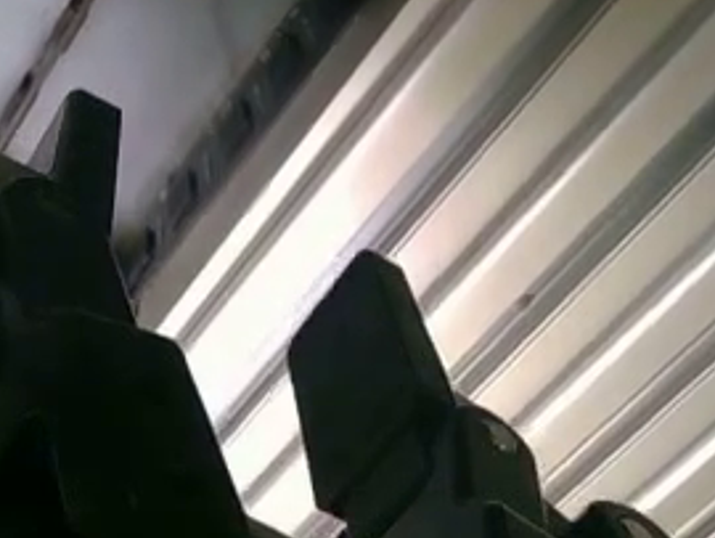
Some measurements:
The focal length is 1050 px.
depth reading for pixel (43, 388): 8.7 cm
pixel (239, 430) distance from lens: 25.0 cm
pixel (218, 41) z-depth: 19.3 cm
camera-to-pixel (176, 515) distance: 7.7 cm
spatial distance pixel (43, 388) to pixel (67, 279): 1.8 cm
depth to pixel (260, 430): 25.1 cm
